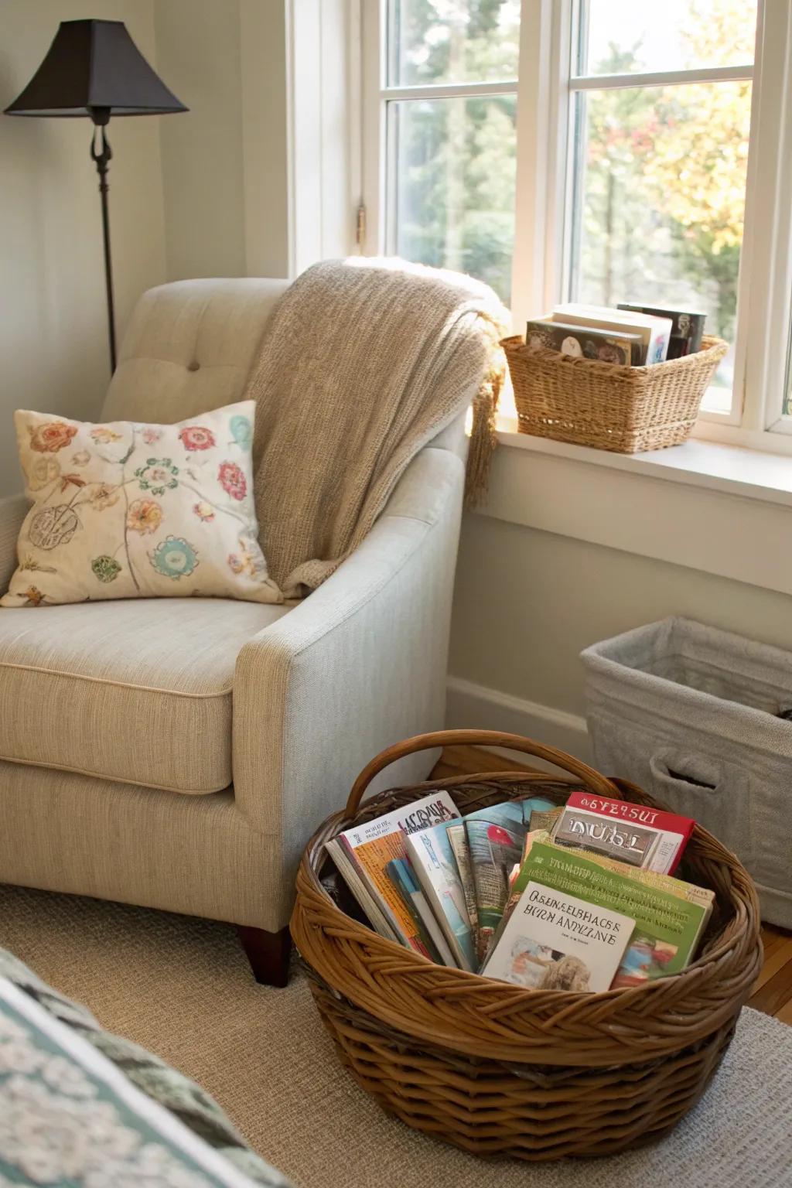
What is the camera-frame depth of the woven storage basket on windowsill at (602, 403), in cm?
204.9
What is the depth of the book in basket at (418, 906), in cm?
151.8
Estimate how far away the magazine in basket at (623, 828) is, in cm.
152.1
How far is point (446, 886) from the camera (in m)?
1.520
